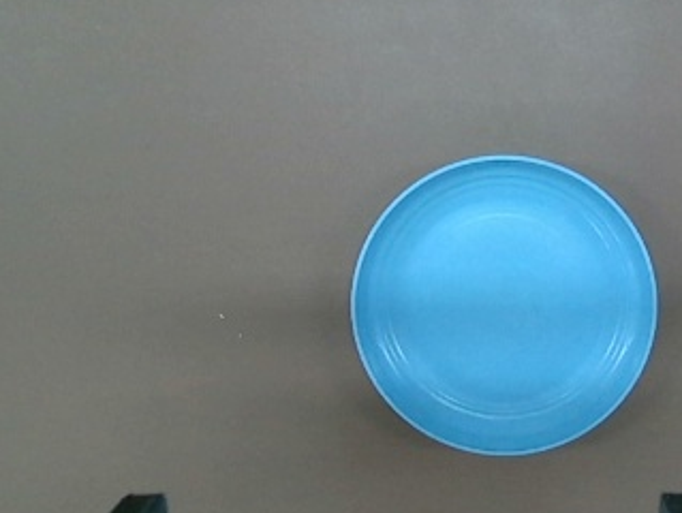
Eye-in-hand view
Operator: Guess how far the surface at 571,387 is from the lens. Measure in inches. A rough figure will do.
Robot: 21
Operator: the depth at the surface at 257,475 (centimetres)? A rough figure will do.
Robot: 60
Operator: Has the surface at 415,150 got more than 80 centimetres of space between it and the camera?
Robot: no
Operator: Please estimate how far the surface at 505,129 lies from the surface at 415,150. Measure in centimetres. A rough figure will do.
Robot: 6
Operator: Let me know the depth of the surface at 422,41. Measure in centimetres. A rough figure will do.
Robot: 54
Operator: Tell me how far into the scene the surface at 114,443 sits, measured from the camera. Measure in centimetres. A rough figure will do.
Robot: 62
